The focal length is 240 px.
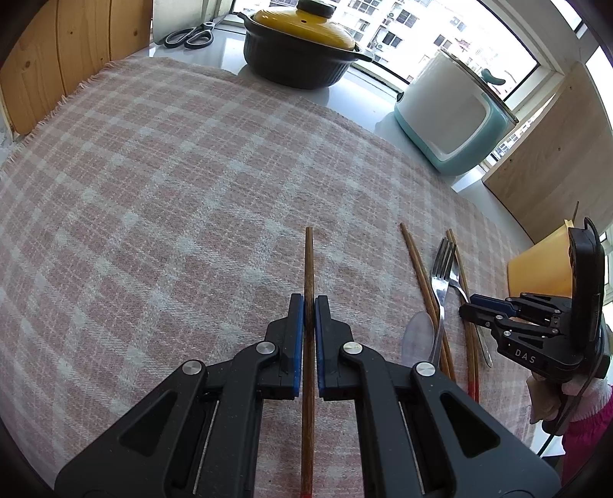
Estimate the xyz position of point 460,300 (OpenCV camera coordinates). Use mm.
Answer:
(163, 63, 207)

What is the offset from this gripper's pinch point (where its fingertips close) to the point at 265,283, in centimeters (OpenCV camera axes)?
(-2.7, -0.8, 1.6)

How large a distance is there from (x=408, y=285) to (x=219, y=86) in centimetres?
28.7

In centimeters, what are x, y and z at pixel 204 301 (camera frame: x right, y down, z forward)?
(-6.2, 3.6, 12.9)

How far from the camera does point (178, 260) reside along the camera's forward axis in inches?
5.21

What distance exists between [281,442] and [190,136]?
0.24m

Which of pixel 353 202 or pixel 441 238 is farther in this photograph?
pixel 441 238

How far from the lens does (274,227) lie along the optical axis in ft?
0.55

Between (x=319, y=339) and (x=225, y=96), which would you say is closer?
(x=319, y=339)

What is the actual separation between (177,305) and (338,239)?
124 millimetres

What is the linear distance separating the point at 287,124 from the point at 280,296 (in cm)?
17.0

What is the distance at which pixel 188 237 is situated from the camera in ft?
0.46

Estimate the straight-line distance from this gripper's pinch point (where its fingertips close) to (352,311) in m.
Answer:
0.05

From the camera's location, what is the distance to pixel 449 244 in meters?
0.23

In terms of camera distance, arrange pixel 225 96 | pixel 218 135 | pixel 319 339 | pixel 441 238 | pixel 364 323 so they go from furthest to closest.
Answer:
pixel 441 238
pixel 225 96
pixel 218 135
pixel 364 323
pixel 319 339

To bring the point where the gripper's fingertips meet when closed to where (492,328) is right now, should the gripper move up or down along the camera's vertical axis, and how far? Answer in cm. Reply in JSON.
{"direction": "down", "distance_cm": 4.3}

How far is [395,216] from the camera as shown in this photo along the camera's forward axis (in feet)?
0.71

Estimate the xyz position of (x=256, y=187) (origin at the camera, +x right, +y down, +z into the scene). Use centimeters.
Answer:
(-3.9, -4.2, 17.4)

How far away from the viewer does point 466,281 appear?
21.8 centimetres

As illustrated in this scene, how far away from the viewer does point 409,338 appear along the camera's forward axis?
0.17 metres

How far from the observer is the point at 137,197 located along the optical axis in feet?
0.45

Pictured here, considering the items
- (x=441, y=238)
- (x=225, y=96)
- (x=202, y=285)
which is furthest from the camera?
(x=441, y=238)

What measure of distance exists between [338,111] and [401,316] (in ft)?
0.82

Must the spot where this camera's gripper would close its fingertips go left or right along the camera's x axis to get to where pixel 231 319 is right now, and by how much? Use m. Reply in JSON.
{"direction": "left", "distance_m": 0.045}

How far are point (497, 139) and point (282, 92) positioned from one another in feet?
0.89

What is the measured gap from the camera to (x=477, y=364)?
0.18 meters
